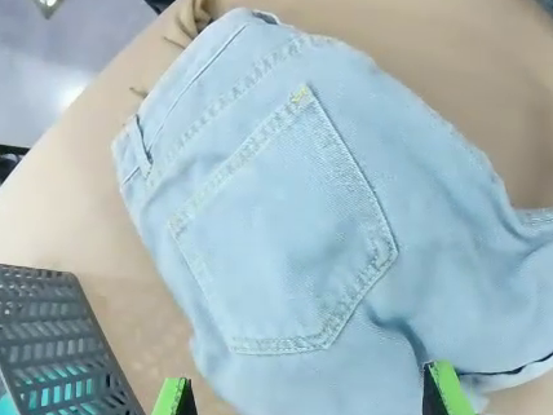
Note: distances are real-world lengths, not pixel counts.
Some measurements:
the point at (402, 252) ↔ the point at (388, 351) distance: 5 centimetres.
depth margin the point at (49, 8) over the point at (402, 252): 155 centimetres.
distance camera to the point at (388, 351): 23 centimetres.
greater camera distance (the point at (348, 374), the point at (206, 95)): The point at (206, 95).
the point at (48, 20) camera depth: 178 centimetres.
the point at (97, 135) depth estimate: 41 centimetres.
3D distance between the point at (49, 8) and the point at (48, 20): 6 centimetres.
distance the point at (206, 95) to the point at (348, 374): 19 centimetres.
